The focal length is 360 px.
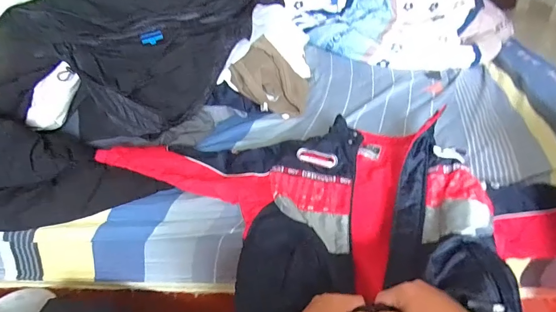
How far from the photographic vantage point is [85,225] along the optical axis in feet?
2.791

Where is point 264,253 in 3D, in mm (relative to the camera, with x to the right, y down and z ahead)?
(-21, 154, 558)

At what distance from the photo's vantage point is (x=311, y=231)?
1.989ft

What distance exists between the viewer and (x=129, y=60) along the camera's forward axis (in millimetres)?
854

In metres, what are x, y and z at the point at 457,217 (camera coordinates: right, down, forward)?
(0.286, 0.099, 0.567)

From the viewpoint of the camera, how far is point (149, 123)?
0.849m

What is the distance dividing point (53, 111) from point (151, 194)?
0.336 meters

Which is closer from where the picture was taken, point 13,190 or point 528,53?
point 13,190

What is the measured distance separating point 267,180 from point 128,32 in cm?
50.9

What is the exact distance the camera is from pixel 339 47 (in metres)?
1.430

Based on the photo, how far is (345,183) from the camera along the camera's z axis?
0.736m

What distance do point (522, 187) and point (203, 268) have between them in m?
0.677

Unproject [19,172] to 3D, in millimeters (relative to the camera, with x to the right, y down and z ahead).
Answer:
(-526, 33, 724)

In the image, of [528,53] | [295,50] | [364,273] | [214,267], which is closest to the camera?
[364,273]

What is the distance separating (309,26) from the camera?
1618mm

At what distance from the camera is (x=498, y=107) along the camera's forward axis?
1003 mm

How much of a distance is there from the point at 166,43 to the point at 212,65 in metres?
0.123

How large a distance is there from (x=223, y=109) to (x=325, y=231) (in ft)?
1.653

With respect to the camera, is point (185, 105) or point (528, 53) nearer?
point (185, 105)

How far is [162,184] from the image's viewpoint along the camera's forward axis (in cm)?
75.3

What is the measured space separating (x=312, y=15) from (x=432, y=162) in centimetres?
119.5

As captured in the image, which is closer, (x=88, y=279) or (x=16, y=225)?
(x=16, y=225)

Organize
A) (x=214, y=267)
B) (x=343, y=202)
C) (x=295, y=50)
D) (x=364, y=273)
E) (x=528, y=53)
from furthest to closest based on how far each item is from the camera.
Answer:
(x=528, y=53)
(x=295, y=50)
(x=214, y=267)
(x=343, y=202)
(x=364, y=273)
